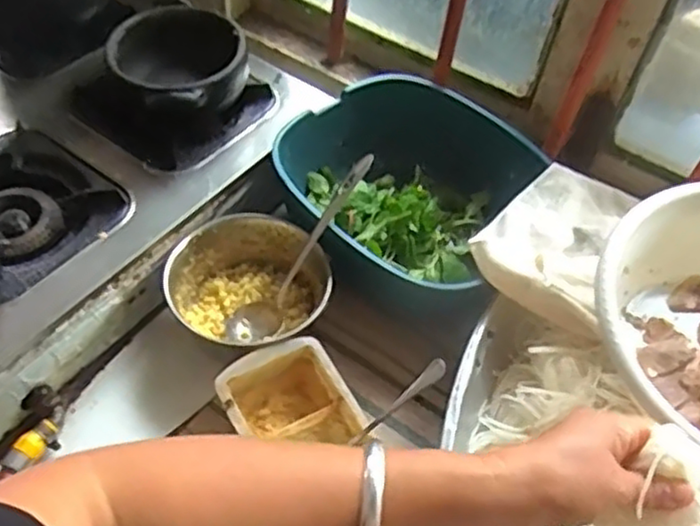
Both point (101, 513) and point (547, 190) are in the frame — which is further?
point (547, 190)

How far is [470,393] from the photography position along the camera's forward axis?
0.626 metres

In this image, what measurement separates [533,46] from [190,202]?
0.423 metres

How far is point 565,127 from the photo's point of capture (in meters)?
0.798

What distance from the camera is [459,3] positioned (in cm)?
77.6

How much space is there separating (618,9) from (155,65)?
0.484m

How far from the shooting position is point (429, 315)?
2.803 feet

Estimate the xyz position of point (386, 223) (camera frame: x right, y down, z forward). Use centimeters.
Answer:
(4.1, -4.4, 77.1)

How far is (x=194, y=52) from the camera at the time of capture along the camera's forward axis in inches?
29.98

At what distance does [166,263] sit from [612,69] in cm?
51.0

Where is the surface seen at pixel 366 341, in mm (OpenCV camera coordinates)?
(20, 96, 856)

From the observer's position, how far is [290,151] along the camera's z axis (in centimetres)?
78.0

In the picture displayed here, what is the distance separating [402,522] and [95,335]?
0.411 meters

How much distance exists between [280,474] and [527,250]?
40.3 centimetres

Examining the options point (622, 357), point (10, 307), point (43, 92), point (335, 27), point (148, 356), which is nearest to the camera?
point (622, 357)

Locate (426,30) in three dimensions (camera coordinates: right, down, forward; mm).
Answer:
(95, -288, 872)

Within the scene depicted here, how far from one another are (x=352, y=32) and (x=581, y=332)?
1.614ft

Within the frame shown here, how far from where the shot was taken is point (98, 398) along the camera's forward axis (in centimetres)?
67.9

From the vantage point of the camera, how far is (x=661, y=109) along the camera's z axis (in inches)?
30.22

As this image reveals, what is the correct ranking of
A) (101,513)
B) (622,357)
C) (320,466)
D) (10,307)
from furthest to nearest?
(10,307) > (622,357) > (320,466) > (101,513)

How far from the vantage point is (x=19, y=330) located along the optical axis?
0.589 metres

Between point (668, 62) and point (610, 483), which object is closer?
point (610, 483)

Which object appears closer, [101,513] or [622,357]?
[101,513]
